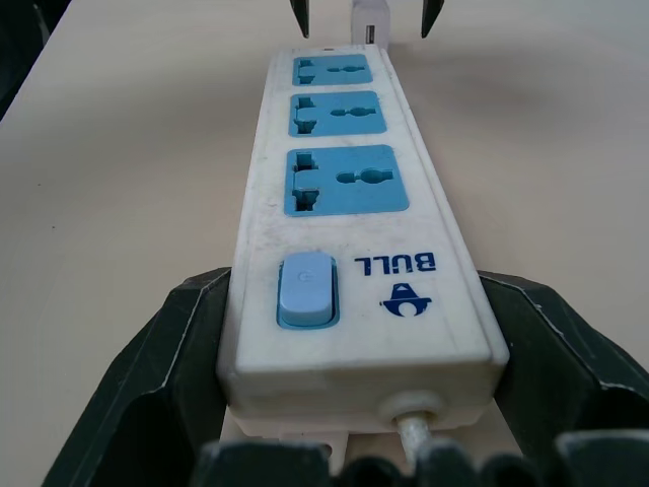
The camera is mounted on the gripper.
* **the point at (386, 128) distance from lens:** 13.2 cm
* **Distance (the point at (386, 128), the point at (287, 179)):** 4.2 cm
* **shallower of the point at (492, 277) and the point at (287, 179):** the point at (492, 277)
* **distance camera to the point at (371, 111):** 14.2 cm
